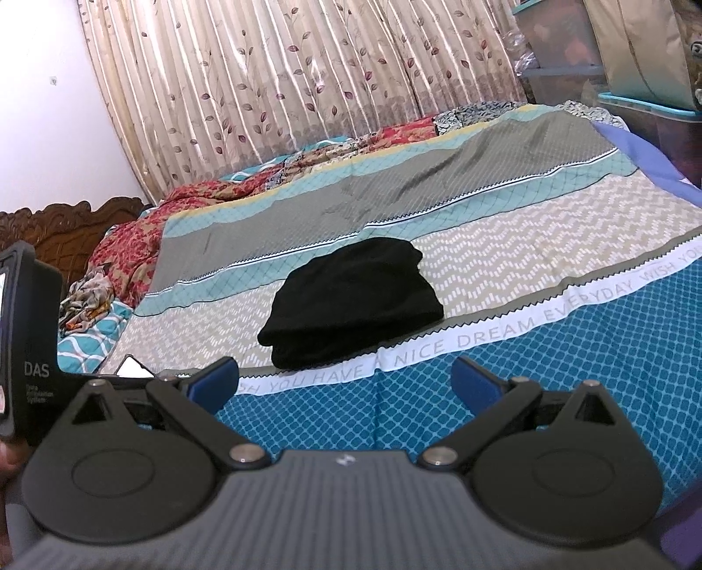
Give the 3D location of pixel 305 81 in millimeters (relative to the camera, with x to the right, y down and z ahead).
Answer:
(-159, -850, 1199)

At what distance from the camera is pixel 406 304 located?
0.388 meters

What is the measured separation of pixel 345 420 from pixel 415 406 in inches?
2.85

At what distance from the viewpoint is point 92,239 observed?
1096 mm

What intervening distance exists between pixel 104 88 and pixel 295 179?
53.98 inches

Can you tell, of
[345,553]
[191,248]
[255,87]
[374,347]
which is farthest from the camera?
[255,87]

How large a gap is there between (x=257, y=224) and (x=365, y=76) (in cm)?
84.5

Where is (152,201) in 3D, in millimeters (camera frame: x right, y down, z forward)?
(-1020, -428, 1507)

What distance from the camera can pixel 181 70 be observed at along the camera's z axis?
117.3 cm

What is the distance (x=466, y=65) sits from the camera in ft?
3.628

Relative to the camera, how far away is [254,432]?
34.0cm

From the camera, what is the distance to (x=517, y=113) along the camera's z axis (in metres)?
0.705

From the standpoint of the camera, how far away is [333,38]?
108.7 cm

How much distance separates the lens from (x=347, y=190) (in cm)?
79.7

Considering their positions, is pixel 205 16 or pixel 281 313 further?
pixel 205 16

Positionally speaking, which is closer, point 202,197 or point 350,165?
point 350,165

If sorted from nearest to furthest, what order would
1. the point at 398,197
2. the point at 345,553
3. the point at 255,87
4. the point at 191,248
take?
the point at 345,553
the point at 398,197
the point at 191,248
the point at 255,87

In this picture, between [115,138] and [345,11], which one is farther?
[115,138]

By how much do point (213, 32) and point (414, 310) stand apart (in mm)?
1506

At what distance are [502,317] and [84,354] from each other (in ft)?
3.086

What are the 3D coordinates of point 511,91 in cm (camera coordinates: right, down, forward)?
(73.4, -82.8, 111.4)

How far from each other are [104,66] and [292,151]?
4.055ft

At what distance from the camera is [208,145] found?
54.14 inches
